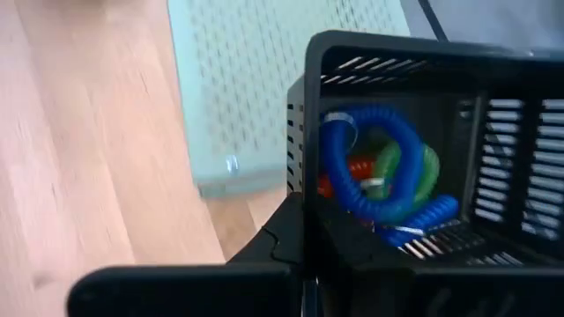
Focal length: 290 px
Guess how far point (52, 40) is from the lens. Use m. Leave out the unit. 0.349
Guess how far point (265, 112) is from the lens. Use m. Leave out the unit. 0.231
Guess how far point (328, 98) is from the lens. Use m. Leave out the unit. 0.175
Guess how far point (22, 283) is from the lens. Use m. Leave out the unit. 0.291
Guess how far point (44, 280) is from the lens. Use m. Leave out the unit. 0.296
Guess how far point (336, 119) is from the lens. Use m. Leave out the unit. 0.150
